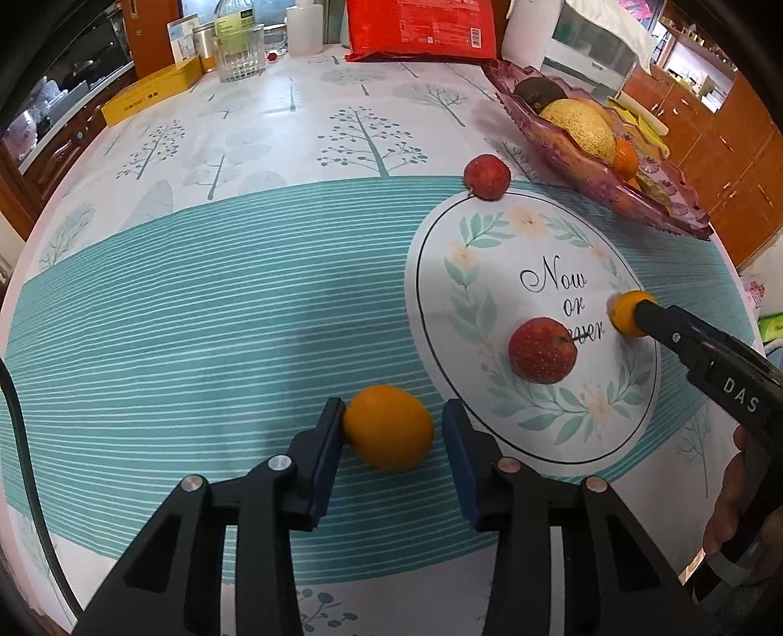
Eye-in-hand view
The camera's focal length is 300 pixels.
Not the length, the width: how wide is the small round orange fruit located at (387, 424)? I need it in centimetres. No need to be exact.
It's about 3 centimetres across.
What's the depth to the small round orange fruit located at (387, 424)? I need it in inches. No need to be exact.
Around 4 inches.
